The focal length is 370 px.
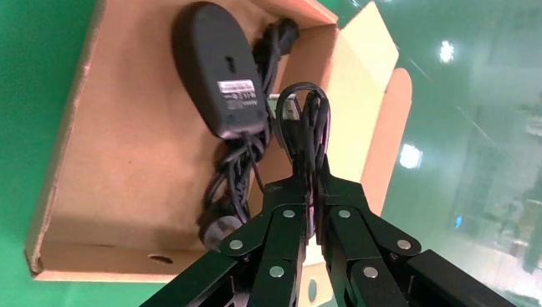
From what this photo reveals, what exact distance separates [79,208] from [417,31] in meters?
0.462

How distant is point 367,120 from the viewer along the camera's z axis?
441mm

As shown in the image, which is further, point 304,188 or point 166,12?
point 166,12

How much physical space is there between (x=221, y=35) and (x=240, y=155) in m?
0.099

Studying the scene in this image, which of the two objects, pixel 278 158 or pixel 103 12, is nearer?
pixel 103 12

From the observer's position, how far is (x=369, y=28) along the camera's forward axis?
0.416 meters

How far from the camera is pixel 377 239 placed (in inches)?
4.00

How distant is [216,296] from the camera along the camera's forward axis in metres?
0.089

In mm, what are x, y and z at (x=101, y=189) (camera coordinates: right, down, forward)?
(-122, 26, 268)

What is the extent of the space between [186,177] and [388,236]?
23.0 centimetres

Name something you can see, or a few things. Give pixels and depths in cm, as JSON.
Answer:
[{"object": "small black oval mouse", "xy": [221, 61], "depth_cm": 27.0}]

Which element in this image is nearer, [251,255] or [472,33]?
[251,255]

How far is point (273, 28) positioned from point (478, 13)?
0.471 m

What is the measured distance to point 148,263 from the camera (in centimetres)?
27.6

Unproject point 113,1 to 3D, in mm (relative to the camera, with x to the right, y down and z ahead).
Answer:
(-107, -103, 255)

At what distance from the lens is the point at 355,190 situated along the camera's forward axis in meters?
0.129

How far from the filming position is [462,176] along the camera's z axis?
2.214 ft

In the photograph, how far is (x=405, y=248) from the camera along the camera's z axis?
98 mm
